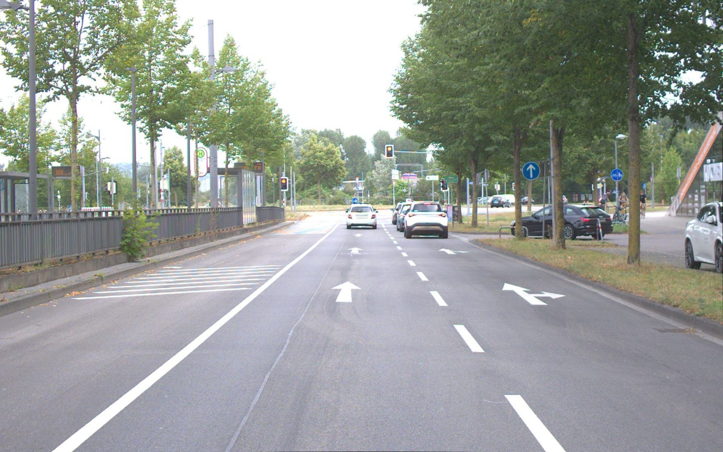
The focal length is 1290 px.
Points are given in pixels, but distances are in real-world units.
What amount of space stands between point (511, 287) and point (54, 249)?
8.19 meters

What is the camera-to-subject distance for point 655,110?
1177 inches

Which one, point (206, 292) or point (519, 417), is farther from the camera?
point (206, 292)

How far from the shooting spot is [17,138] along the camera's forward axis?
217 feet

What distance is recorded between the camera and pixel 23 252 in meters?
20.5

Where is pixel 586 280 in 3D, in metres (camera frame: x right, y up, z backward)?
(4.51, -1.16, -25.56)

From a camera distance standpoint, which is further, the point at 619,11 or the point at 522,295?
the point at 619,11

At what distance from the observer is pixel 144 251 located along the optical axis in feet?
97.4

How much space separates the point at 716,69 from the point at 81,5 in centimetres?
1317

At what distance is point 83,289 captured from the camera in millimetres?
21432

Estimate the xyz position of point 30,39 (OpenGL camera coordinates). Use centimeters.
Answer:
(-680, 373, -2670)

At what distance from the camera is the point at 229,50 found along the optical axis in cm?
5755

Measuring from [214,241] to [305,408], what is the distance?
33.6 meters

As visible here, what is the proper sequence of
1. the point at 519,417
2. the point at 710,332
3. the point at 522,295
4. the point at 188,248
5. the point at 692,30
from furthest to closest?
the point at 188,248 → the point at 692,30 → the point at 522,295 → the point at 710,332 → the point at 519,417

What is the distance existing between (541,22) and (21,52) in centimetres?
1119

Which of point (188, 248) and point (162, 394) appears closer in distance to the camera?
point (162, 394)

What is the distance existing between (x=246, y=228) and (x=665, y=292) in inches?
1402

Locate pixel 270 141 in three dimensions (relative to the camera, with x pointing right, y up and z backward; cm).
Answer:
(-458, 411, -6703)

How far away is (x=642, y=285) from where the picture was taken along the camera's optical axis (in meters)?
21.8

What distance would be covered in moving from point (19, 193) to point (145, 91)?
114ft

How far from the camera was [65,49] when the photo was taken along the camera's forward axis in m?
27.6

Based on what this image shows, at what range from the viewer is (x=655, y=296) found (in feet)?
65.3

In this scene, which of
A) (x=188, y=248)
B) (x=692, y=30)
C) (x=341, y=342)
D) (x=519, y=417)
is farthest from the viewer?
(x=188, y=248)
